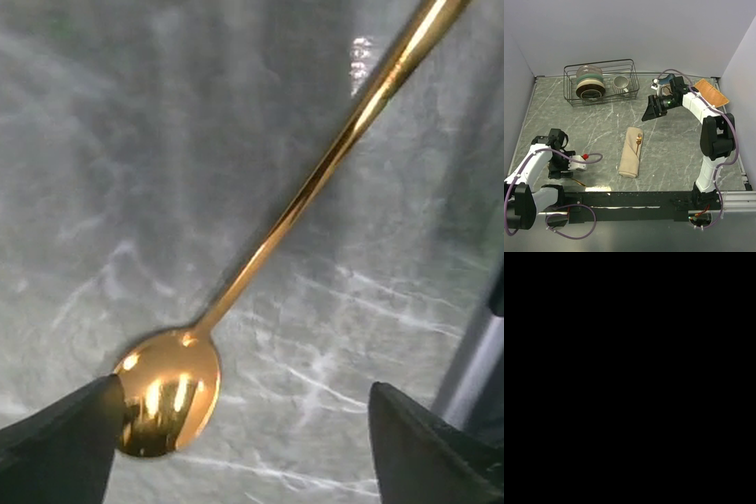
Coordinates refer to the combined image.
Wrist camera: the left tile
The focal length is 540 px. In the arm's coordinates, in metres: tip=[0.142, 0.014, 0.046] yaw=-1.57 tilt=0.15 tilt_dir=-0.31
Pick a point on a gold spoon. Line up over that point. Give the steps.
Gold spoon: pixel (166, 394)
Going straight down, the gripper lands at: (244, 299)
Gap right in the picture ~ -0.028 m
Gap up in the picture ~ -0.032 m
Picture right, in the arm's axes = (cos(yaw), sin(yaw)) = (cos(-1.57), sin(-1.57)) = (0.001, -1.000)
Picture up, in the arm's axes = (-sin(yaw), cos(yaw)) = (1.000, 0.001)
Move = gap right * picture right + gap up * picture up = -0.028 * (0.001, -1.000) + (-0.032) * (1.000, 0.001) = (-0.032, 0.028) m
Target = tip + move = (0.142, 0.014) + (-0.032, 0.028) = (0.110, 0.042) m
Length of the move = sqrt((-0.032)**2 + 0.028**2) = 0.043 m
Lined up already (within 0.02 m)? 0.043 >= 0.02, so no
